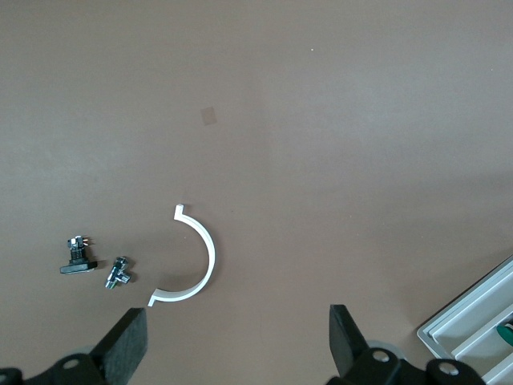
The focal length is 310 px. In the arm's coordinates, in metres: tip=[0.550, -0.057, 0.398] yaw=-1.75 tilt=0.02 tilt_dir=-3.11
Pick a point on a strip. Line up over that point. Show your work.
Strip: pixel (212, 252)
Going straight down, the gripper lands at: (252, 207)
Gap right in the image ≈ -0.075 m
Gap up in the image ≈ -0.079 m
Image right, in the arm's axes = (cos(yaw), sin(yaw)) = (cos(-1.75), sin(-1.75)) = (-0.178, -0.984)
Image up, in the arm's axes = (-sin(yaw), cos(yaw)) = (0.984, -0.178)
Move = gap right · image right + gap up · image up = -0.075 · (-0.178, -0.984) + (-0.079) · (0.984, -0.178) = (-0.064, 0.088) m
Target = tip + move = (0.550, -0.057) + (-0.064, 0.088) = (0.486, 0.031) m
Distance to move = √((-0.064)² + 0.088²) = 0.109 m
Lined up already (within 0.02 m)? 0.109 ≥ 0.02, so no
